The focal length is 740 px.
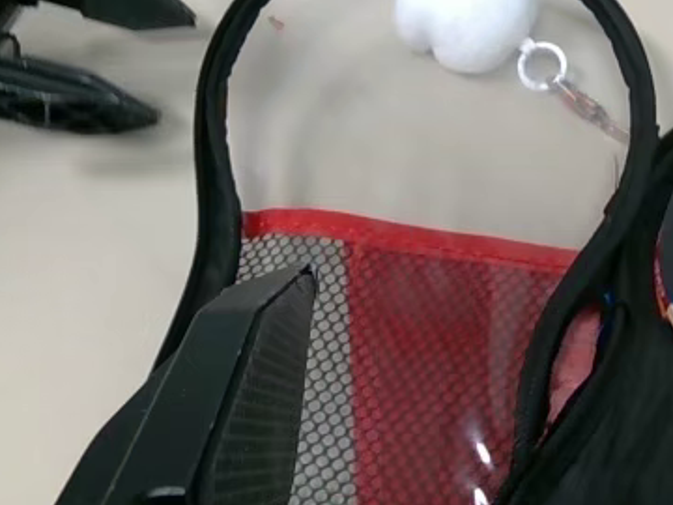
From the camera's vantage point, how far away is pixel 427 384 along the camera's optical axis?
0.752ft

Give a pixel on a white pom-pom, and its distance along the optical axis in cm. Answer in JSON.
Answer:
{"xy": [468, 4], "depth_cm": 29.8}

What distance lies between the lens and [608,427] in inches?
8.28

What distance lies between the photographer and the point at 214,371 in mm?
74

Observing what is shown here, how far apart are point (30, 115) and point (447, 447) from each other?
20.0cm

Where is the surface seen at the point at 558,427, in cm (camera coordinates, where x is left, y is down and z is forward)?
(-6.4, 5.1, 21.0)

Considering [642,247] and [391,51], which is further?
[391,51]

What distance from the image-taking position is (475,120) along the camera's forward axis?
0.30 metres

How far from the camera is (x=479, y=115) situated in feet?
0.97

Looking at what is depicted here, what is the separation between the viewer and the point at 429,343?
23.6 cm

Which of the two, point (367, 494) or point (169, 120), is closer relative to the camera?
point (367, 494)

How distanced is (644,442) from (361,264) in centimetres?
10.5

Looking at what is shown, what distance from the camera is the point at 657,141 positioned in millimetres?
263

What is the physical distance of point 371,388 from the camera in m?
0.23

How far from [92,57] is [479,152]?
7.15 inches

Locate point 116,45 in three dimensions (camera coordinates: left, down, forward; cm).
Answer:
(9.9, -9.4, 34.6)

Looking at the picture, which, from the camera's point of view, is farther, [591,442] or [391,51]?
[391,51]

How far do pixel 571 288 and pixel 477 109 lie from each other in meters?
0.10
